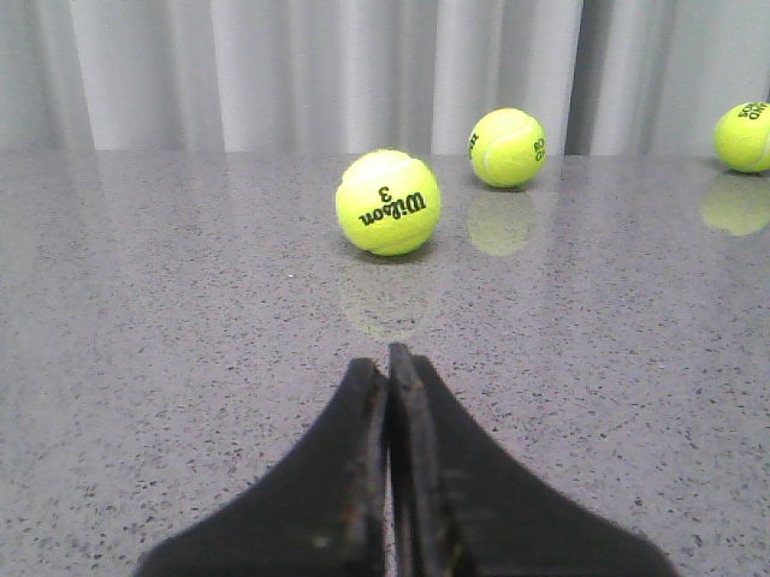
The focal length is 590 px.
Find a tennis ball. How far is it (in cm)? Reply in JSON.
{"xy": [389, 195], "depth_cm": 34.5}
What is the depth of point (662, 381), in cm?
25.9
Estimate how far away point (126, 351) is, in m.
0.28
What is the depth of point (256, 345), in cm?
28.2
